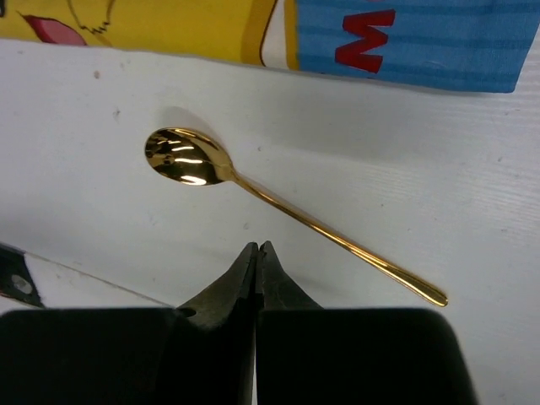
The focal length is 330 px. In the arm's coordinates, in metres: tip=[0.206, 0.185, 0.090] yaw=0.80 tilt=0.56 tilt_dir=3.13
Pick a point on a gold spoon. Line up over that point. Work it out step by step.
Gold spoon: at (184, 155)
Going straight down, the gripper lands at: (306, 189)
Error right in the image ≈ -0.070 m
Error up in the image ≈ 0.021 m
Image right, in the arm's axes = (cos(yaw), sin(yaw)) = (cos(0.80), sin(0.80)) = (0.697, 0.717)
Image up, in the arm's axes = (-sin(yaw), cos(yaw)) = (-0.717, 0.697)
Move = error right × image right + error up × image up = -0.070 × (0.697, 0.717) + 0.021 × (-0.717, 0.697) = (-0.064, -0.036) m
Target = tip + move = (0.206, 0.185) + (-0.064, -0.036) = (0.142, 0.149) m
Distance to move = √((-0.064)² + (-0.036)²) = 0.073 m
Lined up before the move (within 0.02 m)? 0.073 ≥ 0.02, so no
